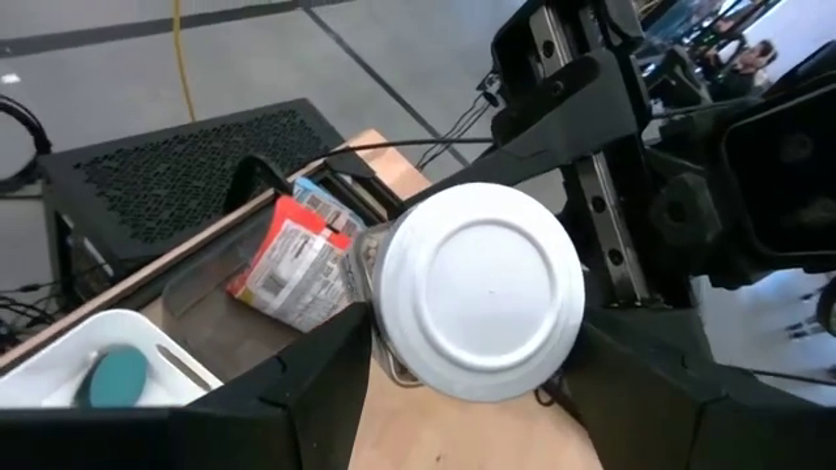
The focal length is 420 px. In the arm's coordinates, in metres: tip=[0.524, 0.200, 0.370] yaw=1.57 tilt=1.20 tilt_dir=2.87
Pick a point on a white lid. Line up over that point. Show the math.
White lid: at (482, 290)
Going straight down, the gripper lands at: (460, 312)
Gap right in the picture ≈ -0.011 m (as if seen from straight overhead; perspective puts the point's pixel right of the landing spot)
Gap up in the picture ≈ -0.010 m (as if seen from straight overhead; perspective puts the point's pixel above the landing spot)
Picture right, in the arm's axes = (cos(yaw), sin(yaw)) = (cos(1.57), sin(1.57)) = (0.001, 1.000)
Picture up, in the arm's axes = (-sin(yaw), cos(yaw)) = (-1.000, 0.001)
Move = gap right * picture right + gap up * picture up = -0.011 * (0.001, 1.000) + (-0.010) * (-1.000, 0.001) = (0.010, -0.011) m
Goal = tip + move = (0.524, 0.200) + (0.010, -0.011) = (0.534, 0.189) m
Length of the move = sqrt(0.010^2 + (-0.011)^2) = 0.015 m
Lined up before the move (within 0.02 m)? 0.015 < 0.02, so yes
